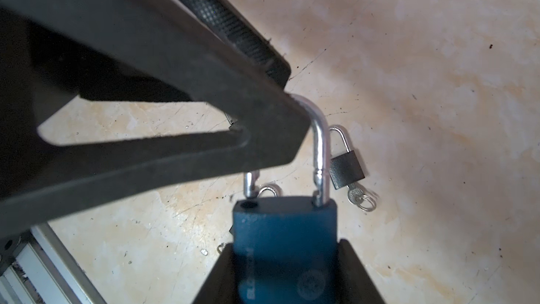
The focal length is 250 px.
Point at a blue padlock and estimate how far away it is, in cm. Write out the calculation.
Pixel: (285, 230)
Edge pixels: (234, 205), (335, 203)
Size in the image = √((335 − 234)² + (205 − 203)²) = 101 px
Physical size ≈ 3.5 cm
Depth = focal length × physical size ÷ size in the image = 250 × 3.5 ÷ 101 = 8.7 cm
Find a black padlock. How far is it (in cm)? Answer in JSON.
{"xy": [346, 170], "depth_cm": 24.5}
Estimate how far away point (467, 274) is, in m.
0.22
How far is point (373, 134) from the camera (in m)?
0.26
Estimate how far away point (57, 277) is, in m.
0.28
